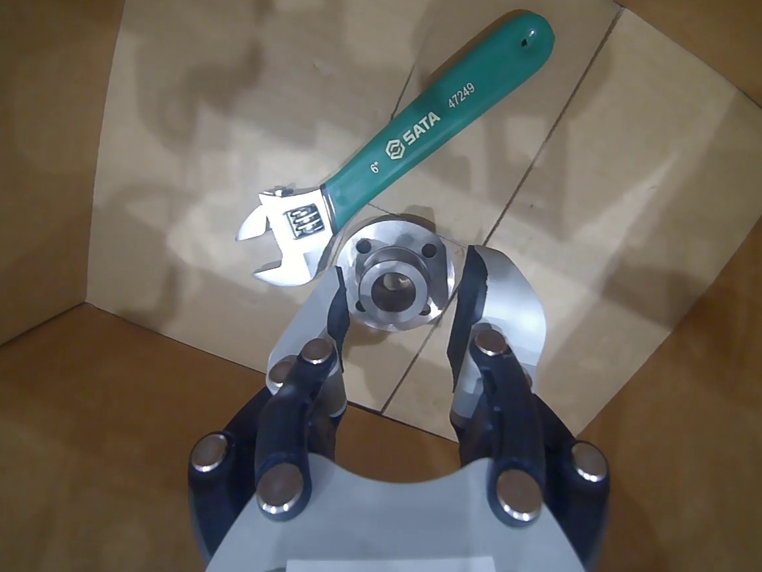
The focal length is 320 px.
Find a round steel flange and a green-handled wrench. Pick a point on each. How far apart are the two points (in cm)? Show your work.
Round steel flange: at (396, 265), depth ≈ 12.3 cm
Green-handled wrench: at (305, 220), depth ≈ 13.6 cm
Offset across the image ≈ 4.4 cm
Depth offset = 13.6 − 12.3 = 1.3 cm
Distance = √(offset across the image² + depth offset²) = √(4.4² + 1.3²) = 4.6 cm
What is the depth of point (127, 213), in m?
0.144
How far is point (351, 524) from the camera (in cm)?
5.4
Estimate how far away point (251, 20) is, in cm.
11.7
